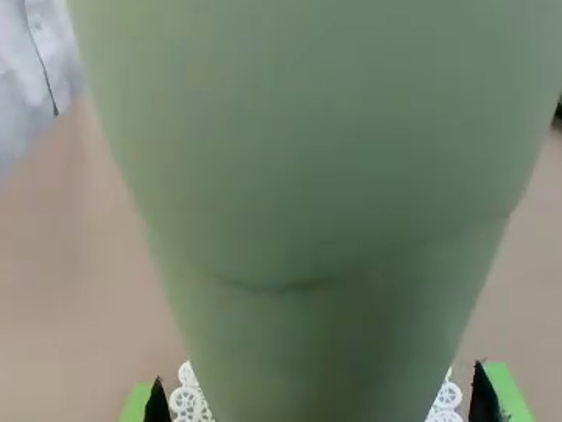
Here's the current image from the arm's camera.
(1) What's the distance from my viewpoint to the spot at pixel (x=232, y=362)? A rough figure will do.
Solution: 11 centimetres
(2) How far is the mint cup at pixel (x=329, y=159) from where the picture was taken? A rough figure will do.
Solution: 7 centimetres
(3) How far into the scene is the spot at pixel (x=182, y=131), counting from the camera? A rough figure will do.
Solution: 8 centimetres
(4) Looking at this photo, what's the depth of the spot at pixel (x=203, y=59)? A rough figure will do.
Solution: 7 centimetres
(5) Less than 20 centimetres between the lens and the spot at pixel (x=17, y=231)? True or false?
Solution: false
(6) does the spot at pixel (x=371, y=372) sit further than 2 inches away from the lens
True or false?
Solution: true
